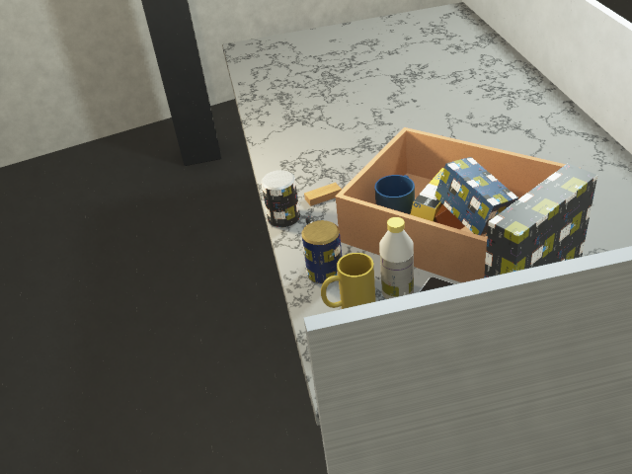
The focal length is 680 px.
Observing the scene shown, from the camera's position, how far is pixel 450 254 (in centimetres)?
130.0

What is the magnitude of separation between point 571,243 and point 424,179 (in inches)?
20.57

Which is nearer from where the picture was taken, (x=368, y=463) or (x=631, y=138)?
(x=368, y=463)

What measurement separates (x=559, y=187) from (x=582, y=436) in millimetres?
379

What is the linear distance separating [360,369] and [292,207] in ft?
2.567

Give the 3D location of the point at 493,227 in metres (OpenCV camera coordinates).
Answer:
(0.265, -0.014, 1.021)

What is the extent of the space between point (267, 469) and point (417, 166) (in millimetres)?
1008

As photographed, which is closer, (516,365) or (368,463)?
(516,365)

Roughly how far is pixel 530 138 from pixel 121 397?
1.516m

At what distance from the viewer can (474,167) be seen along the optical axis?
130.7 cm

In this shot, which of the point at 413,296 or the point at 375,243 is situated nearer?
the point at 413,296

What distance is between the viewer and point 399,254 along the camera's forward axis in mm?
1228

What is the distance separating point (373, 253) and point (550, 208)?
0.462 m

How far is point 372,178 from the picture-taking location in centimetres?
148.3

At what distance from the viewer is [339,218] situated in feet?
4.655

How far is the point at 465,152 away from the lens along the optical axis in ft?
4.930

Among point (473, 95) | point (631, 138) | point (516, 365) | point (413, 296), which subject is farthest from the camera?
point (473, 95)

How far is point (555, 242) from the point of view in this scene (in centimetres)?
108.8

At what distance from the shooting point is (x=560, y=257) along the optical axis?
1.128 meters

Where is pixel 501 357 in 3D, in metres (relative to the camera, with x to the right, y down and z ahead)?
(0.212, 0.139, 0.782)

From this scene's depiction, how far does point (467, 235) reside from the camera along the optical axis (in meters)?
1.251

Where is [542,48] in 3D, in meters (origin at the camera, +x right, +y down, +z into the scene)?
(0.641, -0.532, 1.931)

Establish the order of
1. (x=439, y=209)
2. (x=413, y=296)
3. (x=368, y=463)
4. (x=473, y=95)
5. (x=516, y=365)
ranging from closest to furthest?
1. (x=413, y=296)
2. (x=516, y=365)
3. (x=368, y=463)
4. (x=439, y=209)
5. (x=473, y=95)
